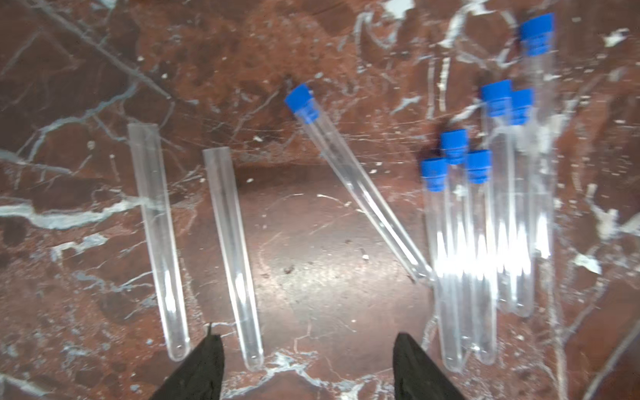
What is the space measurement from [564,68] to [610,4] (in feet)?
0.155

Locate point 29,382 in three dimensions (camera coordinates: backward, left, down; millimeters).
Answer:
(-171, 206, 121)

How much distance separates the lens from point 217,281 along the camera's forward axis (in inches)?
7.03

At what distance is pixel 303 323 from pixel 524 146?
201 millimetres

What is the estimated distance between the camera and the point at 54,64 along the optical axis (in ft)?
0.466

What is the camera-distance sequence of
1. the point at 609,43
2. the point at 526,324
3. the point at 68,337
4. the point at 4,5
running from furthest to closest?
the point at 526,324 > the point at 609,43 > the point at 68,337 > the point at 4,5

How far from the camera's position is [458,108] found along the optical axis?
0.602 feet

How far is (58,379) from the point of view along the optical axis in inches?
6.85

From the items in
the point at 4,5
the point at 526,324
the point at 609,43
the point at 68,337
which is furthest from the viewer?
the point at 526,324

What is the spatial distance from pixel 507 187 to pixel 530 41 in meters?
0.089

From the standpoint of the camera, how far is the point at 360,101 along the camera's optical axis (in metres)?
0.172

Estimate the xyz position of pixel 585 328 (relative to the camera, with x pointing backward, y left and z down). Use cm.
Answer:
(-23.6, -22.8, 10.4)

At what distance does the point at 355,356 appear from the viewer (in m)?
0.206

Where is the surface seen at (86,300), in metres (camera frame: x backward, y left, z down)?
(-0.167, 0.159, 0.064)

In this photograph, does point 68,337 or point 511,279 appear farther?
point 511,279

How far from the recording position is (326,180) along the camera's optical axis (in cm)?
17.8

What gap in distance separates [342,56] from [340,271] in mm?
137

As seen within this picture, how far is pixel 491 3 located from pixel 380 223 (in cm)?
15.2

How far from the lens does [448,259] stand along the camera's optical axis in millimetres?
201

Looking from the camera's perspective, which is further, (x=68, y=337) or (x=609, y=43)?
(x=609, y=43)

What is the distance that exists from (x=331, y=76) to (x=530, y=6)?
5.50 inches

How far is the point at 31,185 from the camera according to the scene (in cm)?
15.1

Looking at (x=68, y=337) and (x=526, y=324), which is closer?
(x=68, y=337)
